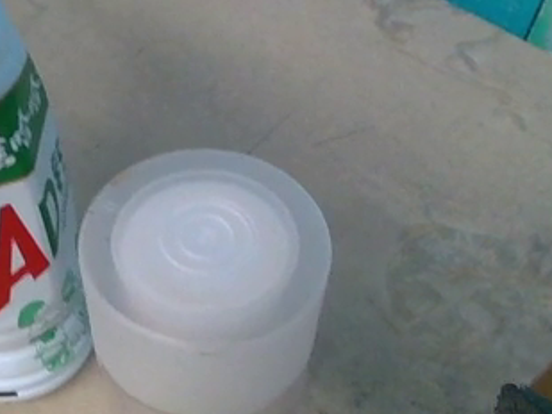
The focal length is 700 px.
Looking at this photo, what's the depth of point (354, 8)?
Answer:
That's 49.1 centimeters.
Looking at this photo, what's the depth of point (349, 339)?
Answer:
That's 31.9 centimeters.
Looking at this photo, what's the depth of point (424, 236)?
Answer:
That's 36.2 centimeters.
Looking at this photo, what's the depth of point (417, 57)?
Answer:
That's 46.0 centimeters.
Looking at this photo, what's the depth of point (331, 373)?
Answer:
That's 30.7 centimeters.
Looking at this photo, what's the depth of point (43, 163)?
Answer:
That's 21.1 centimeters.
